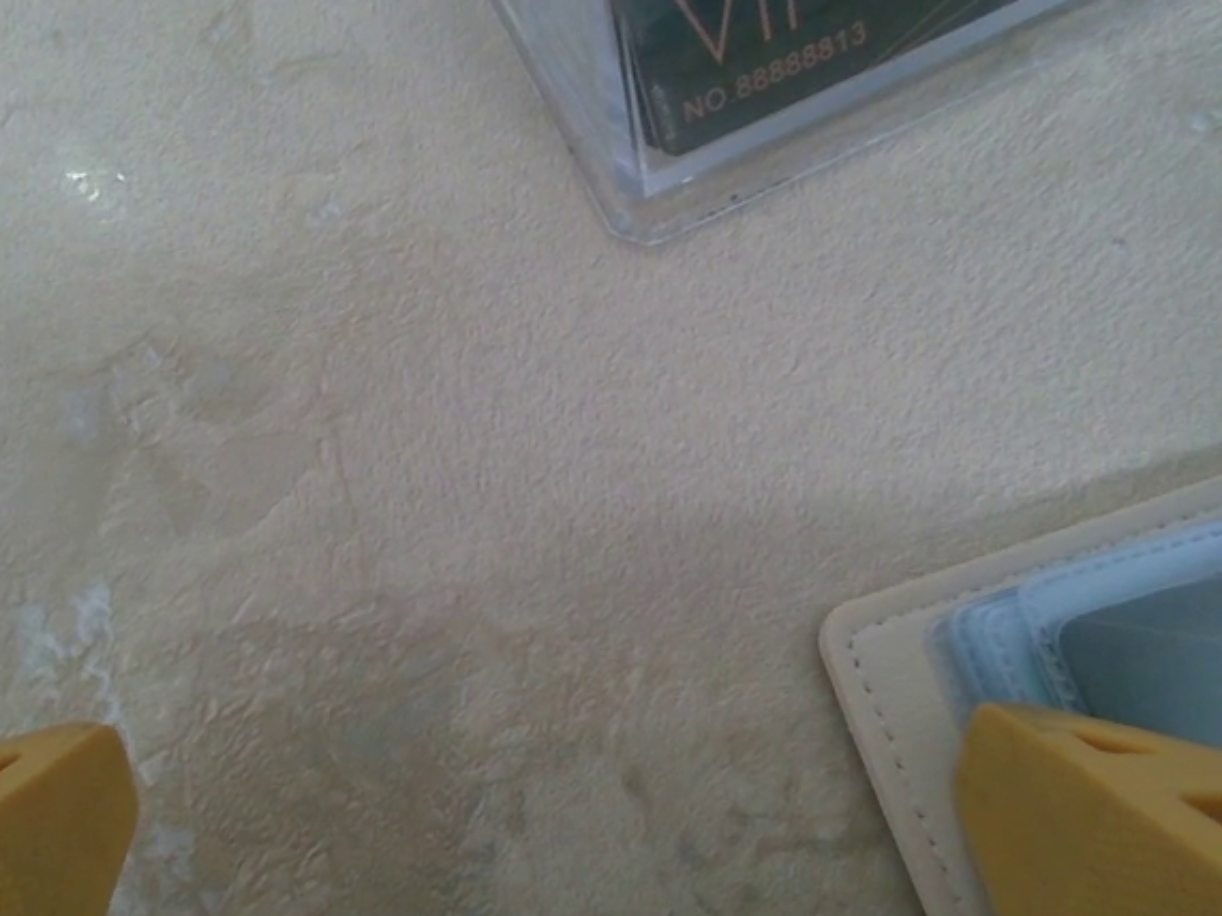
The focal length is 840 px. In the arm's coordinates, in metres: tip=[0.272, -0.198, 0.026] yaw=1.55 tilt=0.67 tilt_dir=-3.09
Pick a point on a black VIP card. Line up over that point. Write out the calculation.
Black VIP card: at (739, 24)
Going straight down, the gripper lands at: (540, 738)
Gap right in the image ~ 0.024 m
Gap up in the image ~ 0.082 m
Image right, in the arm's axes = (cos(yaw), sin(yaw)) = (cos(1.55), sin(1.55)) = (0.021, 1.000)
Image up, in the arm's axes = (-sin(yaw), cos(yaw)) = (-1.000, 0.021)
Move = gap right * image right + gap up * image up = 0.024 * (0.021, 1.000) + 0.082 * (-1.000, 0.021) = (-0.081, 0.026) m
New position = tip + move = (0.272, -0.198) + (-0.081, 0.026) = (0.191, -0.172) m
Length of the move = sqrt((-0.081)**2 + 0.026**2) = 0.085 m
Already lined up (within 0.02 m)? 0.085 >= 0.02, so no
